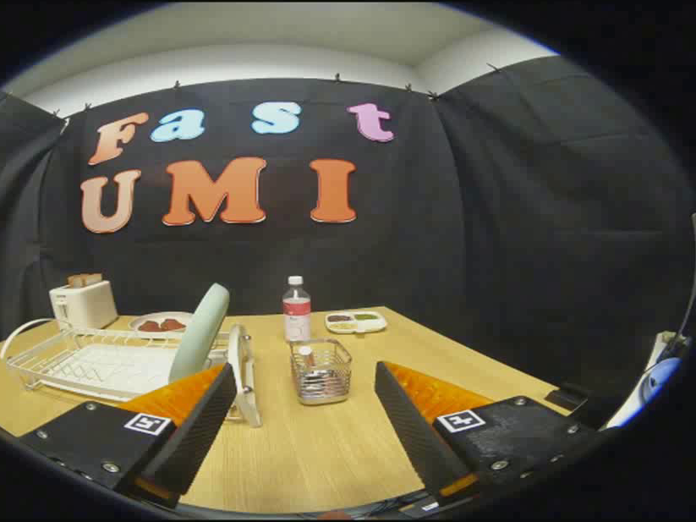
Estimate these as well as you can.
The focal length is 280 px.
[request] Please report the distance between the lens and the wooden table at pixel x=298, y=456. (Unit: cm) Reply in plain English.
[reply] The wooden table at pixel x=298, y=456 sits 22.4 centimetres from the camera.
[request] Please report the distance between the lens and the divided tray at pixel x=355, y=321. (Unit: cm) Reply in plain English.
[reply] The divided tray at pixel x=355, y=321 sits 69.6 centimetres from the camera.
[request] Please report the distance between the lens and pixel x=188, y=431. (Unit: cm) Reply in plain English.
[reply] Pixel x=188, y=431 sits 6.6 centimetres from the camera.
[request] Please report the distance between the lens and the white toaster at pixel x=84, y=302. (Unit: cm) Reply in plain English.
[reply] The white toaster at pixel x=84, y=302 sits 43.3 centimetres from the camera.
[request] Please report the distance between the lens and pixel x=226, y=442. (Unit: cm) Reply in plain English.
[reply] Pixel x=226, y=442 sits 23.0 centimetres from the camera.
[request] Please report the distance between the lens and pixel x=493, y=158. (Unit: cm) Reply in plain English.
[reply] Pixel x=493, y=158 sits 83.0 centimetres from the camera.
